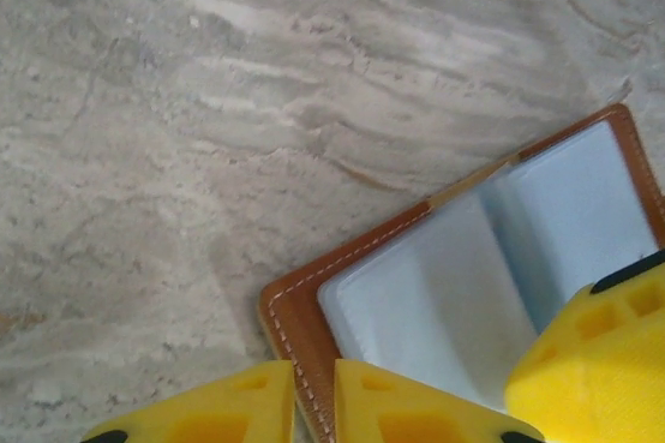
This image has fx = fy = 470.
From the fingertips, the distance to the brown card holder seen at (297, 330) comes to 0.017 m.
